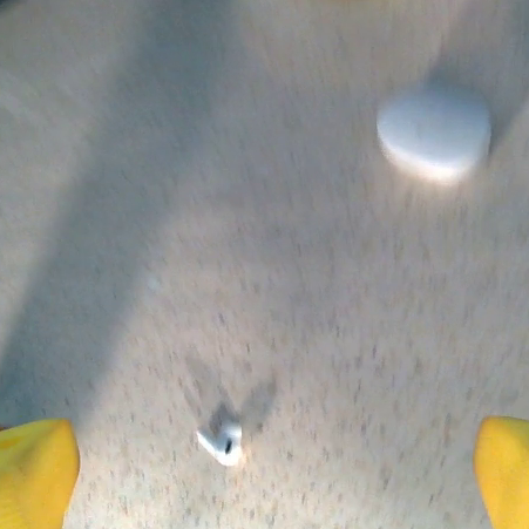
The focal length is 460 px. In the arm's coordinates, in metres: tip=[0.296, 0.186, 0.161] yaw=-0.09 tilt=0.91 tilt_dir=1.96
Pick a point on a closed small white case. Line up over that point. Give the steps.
Closed small white case: at (434, 129)
Spot straight below the gripper: (437, 429)
Offset right in the image: about 0.021 m
Offset up in the image: about 0.143 m
Image right, in the arm's axes = (cos(yaw), sin(yaw)) = (cos(-0.09), sin(-0.09)) = (0.996, -0.090)
Image up, in the arm's axes = (-sin(yaw), cos(yaw)) = (0.090, 0.996)
Move = offset right * image right + offset up * image up = 0.021 * (0.996, -0.090) + 0.143 * (0.090, 0.996) = (0.034, 0.141) m
Goal = tip + move = (0.296, 0.186) + (0.034, 0.141) = (0.330, 0.327) m
Length of the move = sqrt(0.034^2 + 0.141^2) = 0.145 m
Lined up already (within 0.02 m)? 0.145 >= 0.02, so no
